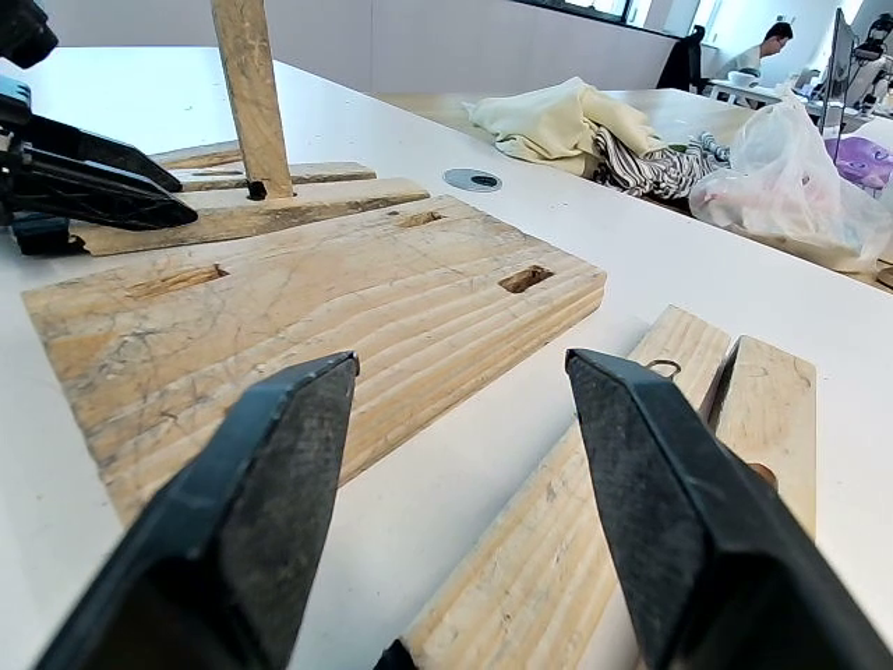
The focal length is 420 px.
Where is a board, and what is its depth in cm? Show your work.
Pixel: (438, 292)
Edges: (71, 403), (601, 296)
Apparent size = √((601 − 71)² + (403 − 296)²) = 541 px
Real size ≈ 24.6 cm
Depth = focal length × real size / apparent size = 420 × 24.6 / 541 = 19.1 cm
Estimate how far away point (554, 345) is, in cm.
23.2
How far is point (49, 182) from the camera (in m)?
0.198
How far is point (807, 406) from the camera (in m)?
0.184
